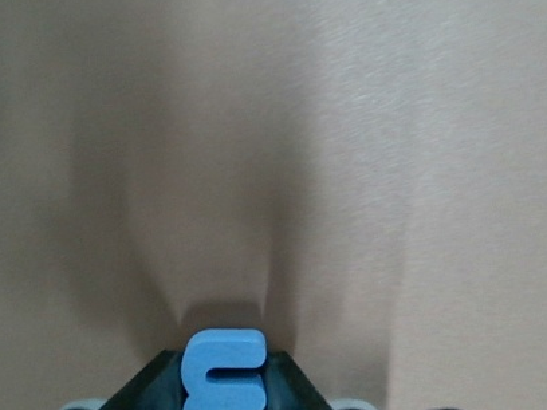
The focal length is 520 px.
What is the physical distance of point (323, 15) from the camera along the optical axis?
0.140 m

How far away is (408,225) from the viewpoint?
0.495 ft

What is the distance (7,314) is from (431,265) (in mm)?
125

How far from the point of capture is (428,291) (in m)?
0.154

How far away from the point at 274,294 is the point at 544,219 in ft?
0.266

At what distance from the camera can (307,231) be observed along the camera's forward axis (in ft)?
0.493

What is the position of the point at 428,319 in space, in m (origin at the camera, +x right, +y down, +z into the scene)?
(0.045, 0.034, 0.156)

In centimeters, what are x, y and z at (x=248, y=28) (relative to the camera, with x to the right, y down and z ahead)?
(-0.7, -4.8, 14.0)

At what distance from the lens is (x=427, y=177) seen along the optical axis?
0.487 ft

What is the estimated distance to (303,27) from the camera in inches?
5.53

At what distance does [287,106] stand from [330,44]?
0.020 meters

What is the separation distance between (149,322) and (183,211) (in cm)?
3.5

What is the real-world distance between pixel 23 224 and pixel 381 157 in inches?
4.10

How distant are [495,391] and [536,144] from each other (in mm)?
75

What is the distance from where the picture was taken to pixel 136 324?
0.154 meters

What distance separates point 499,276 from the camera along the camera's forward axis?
0.154 meters

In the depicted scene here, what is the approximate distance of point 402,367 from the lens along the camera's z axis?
15.8 centimetres

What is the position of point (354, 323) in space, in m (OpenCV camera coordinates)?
(0.024, 0.035, 0.155)
